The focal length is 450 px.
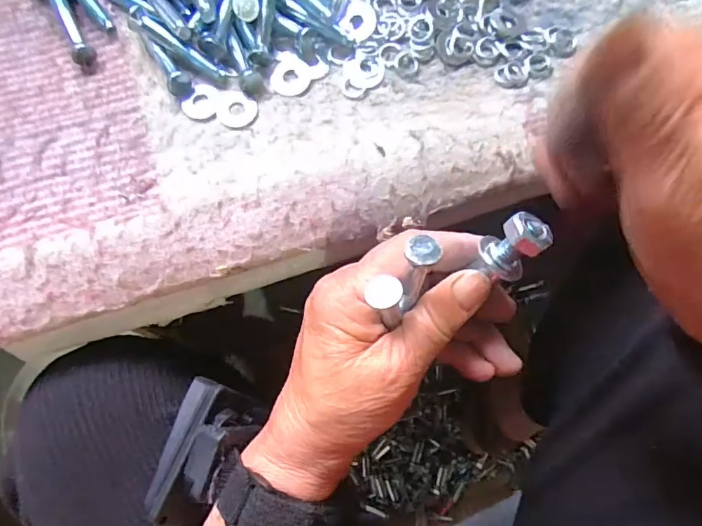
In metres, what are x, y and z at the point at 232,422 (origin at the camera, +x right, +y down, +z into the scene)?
(-0.059, 0.081, 0.218)

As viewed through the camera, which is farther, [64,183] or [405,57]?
[405,57]

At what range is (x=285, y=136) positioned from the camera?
25.3 cm

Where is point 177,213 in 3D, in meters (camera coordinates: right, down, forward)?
(-0.089, -0.024, 0.235)

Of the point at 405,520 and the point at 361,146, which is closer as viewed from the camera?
the point at 361,146

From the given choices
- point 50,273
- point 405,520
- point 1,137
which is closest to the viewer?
point 50,273

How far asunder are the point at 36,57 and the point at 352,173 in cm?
19.1

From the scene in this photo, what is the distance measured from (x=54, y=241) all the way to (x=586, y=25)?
1.036 feet

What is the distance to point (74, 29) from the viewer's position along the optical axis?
26.2 cm

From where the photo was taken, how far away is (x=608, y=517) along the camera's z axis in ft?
0.961

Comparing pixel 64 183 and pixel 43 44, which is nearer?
pixel 64 183

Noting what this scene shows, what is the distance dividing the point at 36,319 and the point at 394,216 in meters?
0.189

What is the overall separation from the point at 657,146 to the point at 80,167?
9.97 inches

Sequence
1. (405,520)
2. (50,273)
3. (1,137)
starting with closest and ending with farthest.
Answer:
(50,273), (1,137), (405,520)

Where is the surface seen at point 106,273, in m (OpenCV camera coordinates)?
(-0.123, 0.007, 0.225)

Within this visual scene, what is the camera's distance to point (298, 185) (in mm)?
240

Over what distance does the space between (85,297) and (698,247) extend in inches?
10.01

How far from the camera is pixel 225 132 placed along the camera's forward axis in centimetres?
25.6

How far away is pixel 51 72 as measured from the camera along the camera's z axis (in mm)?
263

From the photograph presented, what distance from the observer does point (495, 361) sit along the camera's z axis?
203 mm

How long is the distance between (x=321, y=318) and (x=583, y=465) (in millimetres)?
258

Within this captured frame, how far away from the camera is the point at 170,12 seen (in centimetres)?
25.8

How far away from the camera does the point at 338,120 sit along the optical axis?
0.849 ft
